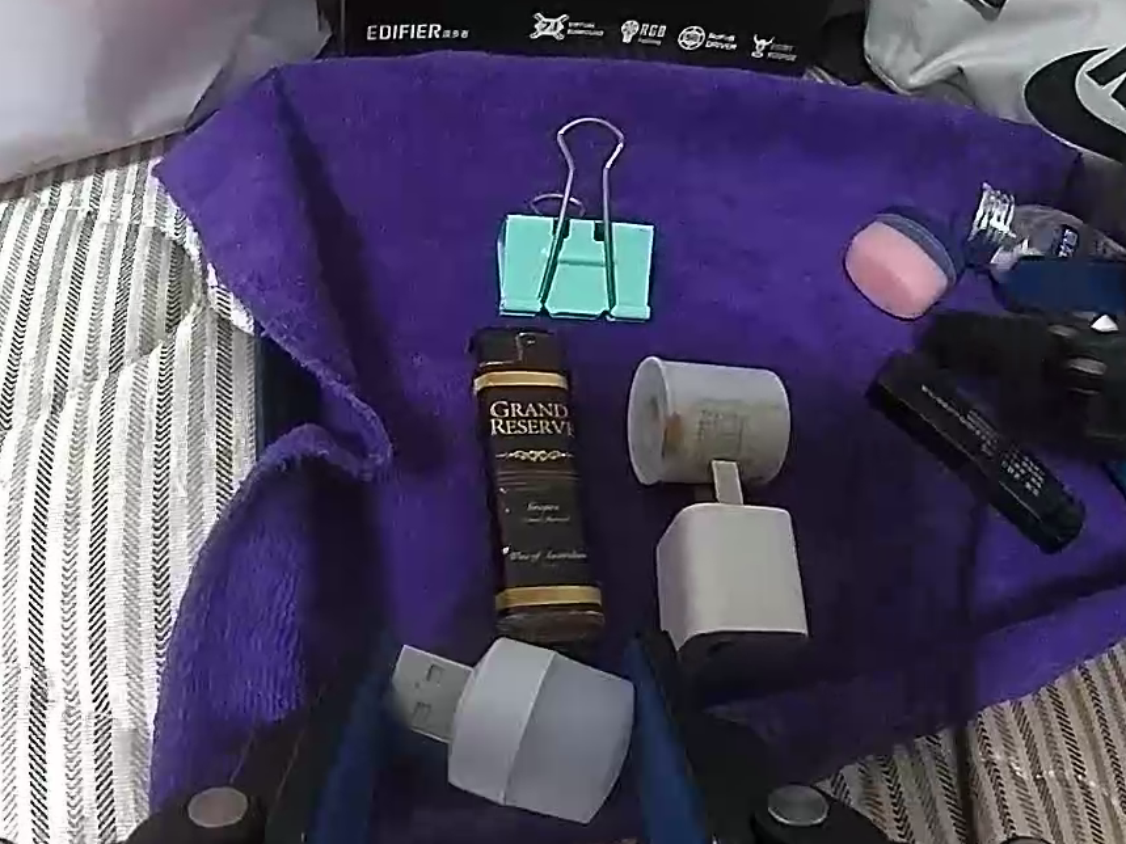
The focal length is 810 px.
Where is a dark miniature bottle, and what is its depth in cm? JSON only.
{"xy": [536, 490], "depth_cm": 17.7}
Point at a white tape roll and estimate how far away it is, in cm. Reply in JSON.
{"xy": [707, 421], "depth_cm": 17.3}
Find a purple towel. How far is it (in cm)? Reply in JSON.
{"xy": [779, 156], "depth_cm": 26.6}
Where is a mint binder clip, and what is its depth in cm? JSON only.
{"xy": [578, 264], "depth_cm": 21.3}
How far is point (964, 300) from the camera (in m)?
0.253
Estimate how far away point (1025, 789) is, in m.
0.163
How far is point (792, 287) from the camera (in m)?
0.240
